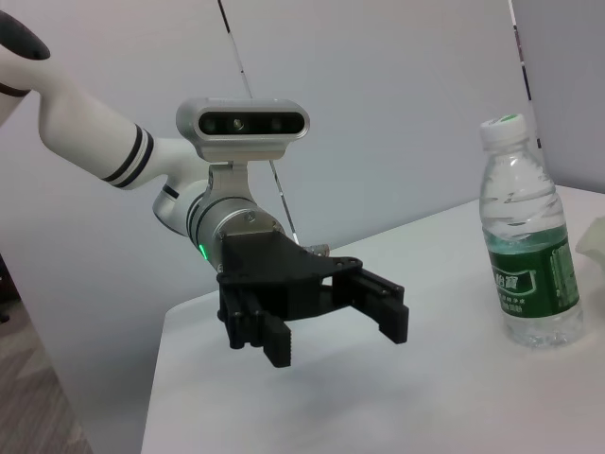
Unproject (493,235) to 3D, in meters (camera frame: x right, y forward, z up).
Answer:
(0.142, 0.442, -0.006)

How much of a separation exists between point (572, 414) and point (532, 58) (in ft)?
2.009

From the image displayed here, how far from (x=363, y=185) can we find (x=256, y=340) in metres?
0.583

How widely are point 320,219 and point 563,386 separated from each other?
0.517 metres

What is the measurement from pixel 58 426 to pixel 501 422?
1.560 meters

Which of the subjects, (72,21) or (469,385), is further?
(72,21)

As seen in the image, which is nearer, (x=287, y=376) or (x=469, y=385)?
(x=469, y=385)

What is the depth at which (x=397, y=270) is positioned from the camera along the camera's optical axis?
714 mm

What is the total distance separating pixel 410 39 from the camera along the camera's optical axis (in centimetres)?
82.8

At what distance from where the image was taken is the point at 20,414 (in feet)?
5.878

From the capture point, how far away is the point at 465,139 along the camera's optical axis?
882mm

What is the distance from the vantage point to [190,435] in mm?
485

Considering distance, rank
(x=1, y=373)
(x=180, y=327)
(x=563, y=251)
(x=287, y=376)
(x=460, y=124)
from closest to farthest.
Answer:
(x=563, y=251), (x=287, y=376), (x=180, y=327), (x=460, y=124), (x=1, y=373)

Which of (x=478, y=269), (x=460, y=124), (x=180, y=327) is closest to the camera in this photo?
(x=478, y=269)

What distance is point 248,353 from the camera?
608 millimetres

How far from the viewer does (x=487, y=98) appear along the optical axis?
2.857 feet

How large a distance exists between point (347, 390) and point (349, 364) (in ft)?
0.145

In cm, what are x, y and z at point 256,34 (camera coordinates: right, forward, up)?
(-7.3, 79.8, 26.9)

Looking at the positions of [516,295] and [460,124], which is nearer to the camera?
[516,295]

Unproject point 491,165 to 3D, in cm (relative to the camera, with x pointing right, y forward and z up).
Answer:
(13.7, 43.4, 4.8)

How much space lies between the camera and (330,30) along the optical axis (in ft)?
2.652

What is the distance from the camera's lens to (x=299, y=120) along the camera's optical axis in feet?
1.378

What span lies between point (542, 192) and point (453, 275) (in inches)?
9.39
